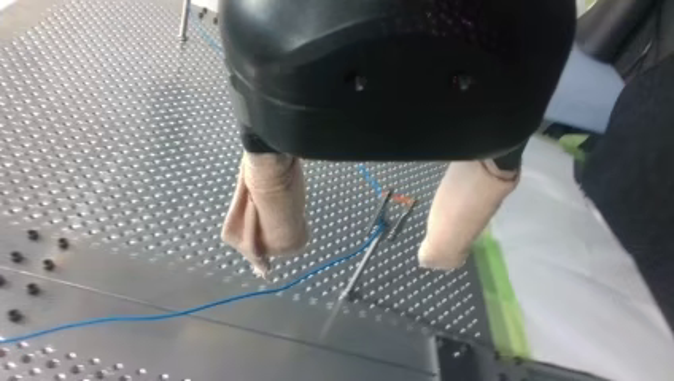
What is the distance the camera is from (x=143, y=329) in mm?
460

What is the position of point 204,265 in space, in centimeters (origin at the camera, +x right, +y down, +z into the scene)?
(-15.3, 6.7, 53.7)

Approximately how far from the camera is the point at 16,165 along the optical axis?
54.9cm

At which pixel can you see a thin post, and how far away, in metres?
(369, 256), 0.527 metres

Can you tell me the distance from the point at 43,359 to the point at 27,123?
331 millimetres

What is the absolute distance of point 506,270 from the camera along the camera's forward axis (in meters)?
0.71

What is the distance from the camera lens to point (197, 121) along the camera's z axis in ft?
2.37

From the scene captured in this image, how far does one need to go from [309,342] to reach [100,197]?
0.29m

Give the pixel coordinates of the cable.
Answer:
[197,308]

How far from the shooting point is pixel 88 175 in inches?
22.62

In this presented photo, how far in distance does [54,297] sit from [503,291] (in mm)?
541

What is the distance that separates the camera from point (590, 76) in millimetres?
1312

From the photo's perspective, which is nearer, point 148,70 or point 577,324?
point 577,324

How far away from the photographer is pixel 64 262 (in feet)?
1.58

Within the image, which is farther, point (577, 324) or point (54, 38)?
point (54, 38)

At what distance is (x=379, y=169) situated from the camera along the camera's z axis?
2.605 feet

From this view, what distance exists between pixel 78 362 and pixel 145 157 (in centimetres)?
28.8

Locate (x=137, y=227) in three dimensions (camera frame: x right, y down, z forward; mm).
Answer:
(-230, 25, 544)
